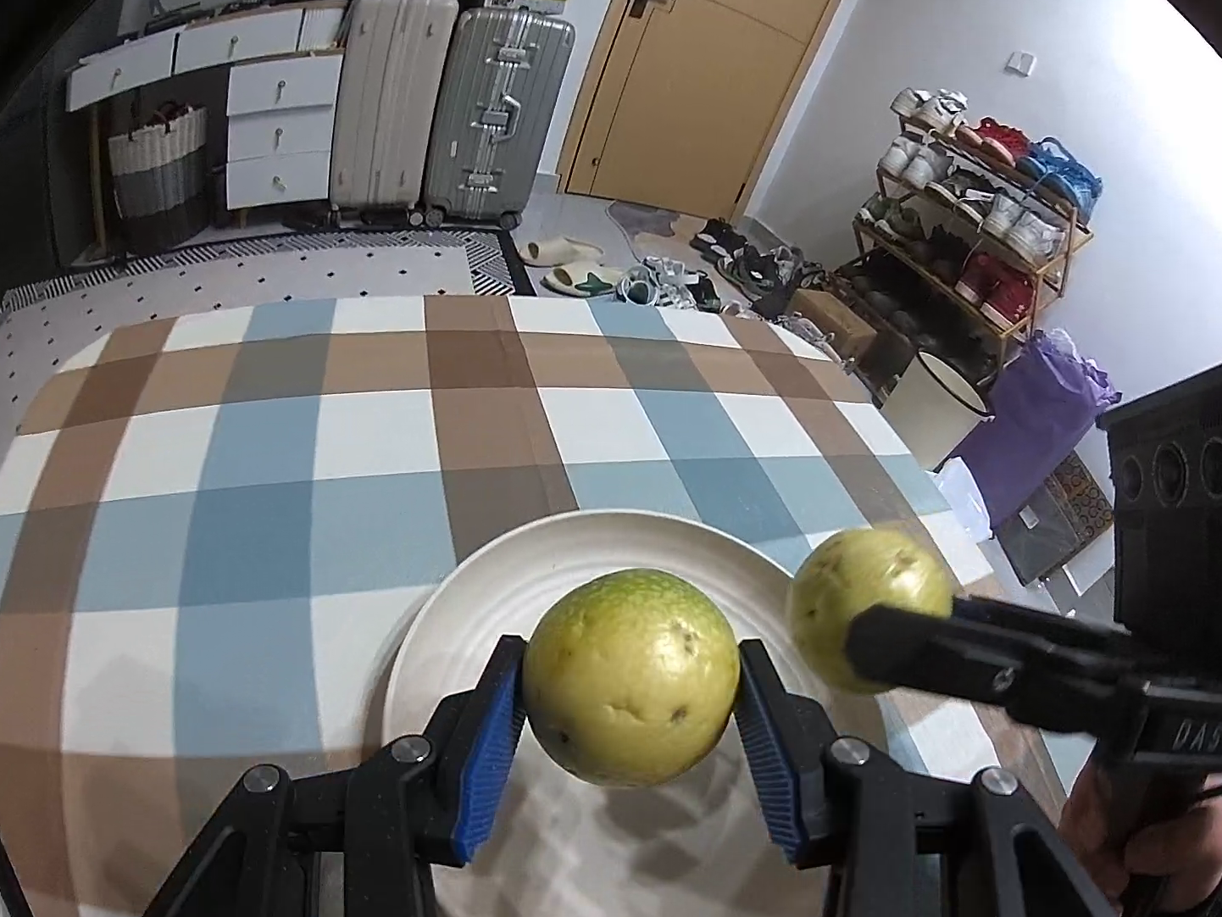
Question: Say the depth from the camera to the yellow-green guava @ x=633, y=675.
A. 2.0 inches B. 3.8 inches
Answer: B

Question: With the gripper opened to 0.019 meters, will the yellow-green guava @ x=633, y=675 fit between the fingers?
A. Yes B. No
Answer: B

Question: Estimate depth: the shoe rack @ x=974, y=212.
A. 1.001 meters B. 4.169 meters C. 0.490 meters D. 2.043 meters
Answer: A

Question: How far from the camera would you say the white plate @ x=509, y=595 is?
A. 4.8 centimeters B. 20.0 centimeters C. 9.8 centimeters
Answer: B

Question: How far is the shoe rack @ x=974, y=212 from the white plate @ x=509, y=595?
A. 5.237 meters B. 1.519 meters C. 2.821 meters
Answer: B

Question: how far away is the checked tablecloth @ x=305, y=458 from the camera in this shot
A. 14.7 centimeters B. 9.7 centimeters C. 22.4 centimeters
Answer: C

